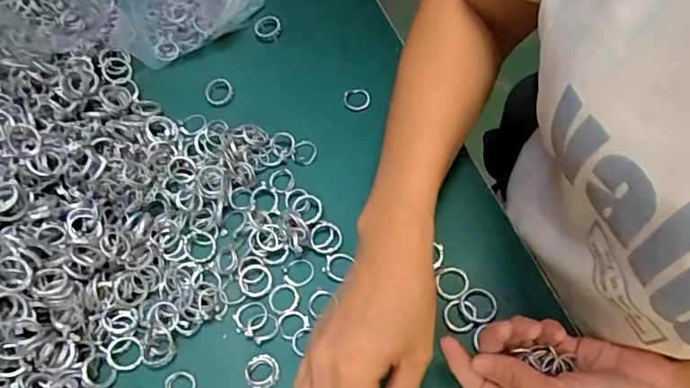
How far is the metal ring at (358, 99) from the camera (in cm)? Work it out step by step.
Edges: (343, 100), (371, 100)
Real size ≈ 2.4 cm
Size in the image = 371 − 343 = 28 px
Focal length ≈ 520 px
Distance = focal length × real size / size in the image = 520 × 2.4 / 28 = 44.6 cm
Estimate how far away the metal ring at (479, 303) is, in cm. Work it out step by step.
Edges: (461, 305), (498, 305)
Real size ≈ 2.5 cm
Size in the image = 498 − 461 = 37 px
Distance = focal length × real size / size in the image = 520 × 2.5 / 37 = 35.1 cm
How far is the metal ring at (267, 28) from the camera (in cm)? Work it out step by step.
Edges: (253, 28), (282, 28)
Real size ≈ 2.6 cm
Size in the image = 282 − 253 = 29 px
Distance = focal length × real size / size in the image = 520 × 2.6 / 29 = 46.6 cm
